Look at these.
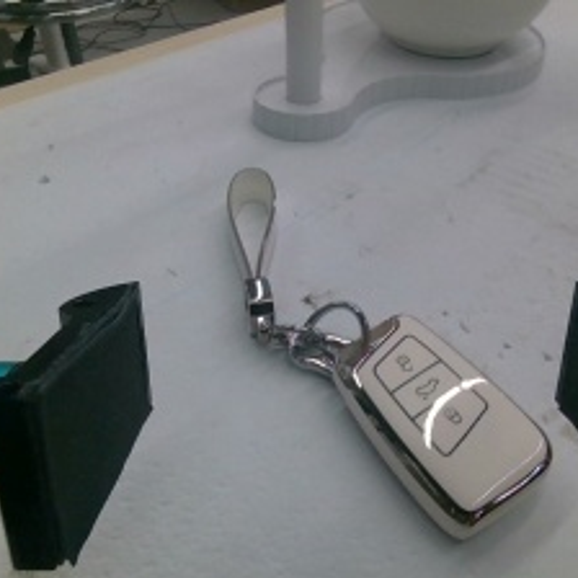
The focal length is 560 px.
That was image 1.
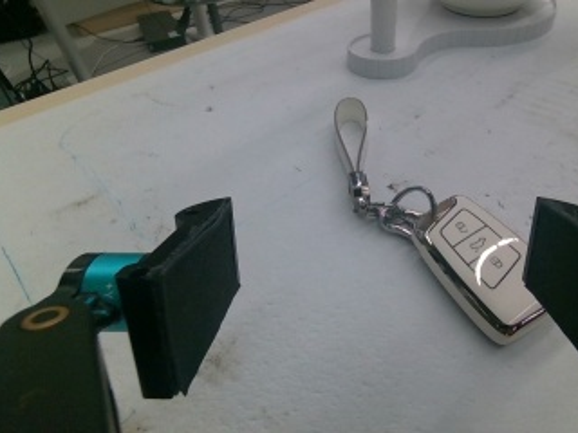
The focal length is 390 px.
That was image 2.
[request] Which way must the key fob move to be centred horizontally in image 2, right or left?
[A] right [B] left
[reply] [B]
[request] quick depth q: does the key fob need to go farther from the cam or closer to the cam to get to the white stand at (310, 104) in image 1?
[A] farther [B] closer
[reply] [A]
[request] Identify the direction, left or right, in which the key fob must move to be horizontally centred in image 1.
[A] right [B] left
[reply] [B]
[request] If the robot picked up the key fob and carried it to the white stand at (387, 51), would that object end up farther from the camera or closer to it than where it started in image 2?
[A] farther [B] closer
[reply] [A]
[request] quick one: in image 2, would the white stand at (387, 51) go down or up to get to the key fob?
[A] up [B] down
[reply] [B]
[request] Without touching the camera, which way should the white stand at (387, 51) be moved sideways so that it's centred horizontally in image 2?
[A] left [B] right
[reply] [A]
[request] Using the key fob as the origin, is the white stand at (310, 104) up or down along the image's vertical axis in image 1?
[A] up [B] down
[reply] [A]
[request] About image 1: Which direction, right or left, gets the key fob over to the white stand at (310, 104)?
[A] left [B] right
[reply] [A]
